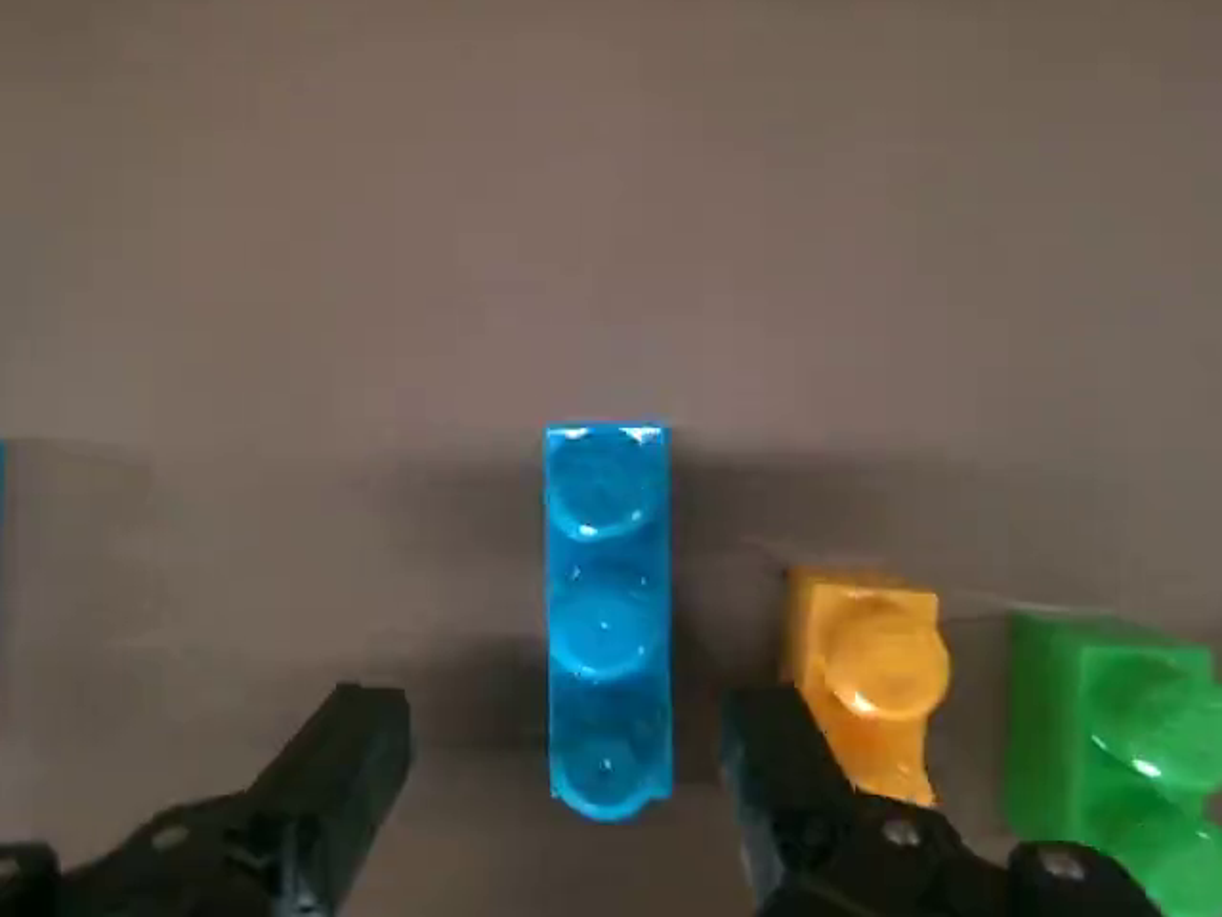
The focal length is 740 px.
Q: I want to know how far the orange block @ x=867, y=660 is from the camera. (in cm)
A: Roughly 16.6 cm from the viewpoint.
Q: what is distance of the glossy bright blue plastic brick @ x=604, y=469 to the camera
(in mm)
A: 168 mm.
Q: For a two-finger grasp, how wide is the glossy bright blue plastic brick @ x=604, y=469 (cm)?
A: Roughly 2.8 cm.
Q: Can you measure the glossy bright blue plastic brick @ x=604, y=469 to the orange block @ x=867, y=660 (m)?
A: Estimated: 0.073 m.
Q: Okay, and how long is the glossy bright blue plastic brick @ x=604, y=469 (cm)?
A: Looks like 9.1 cm.
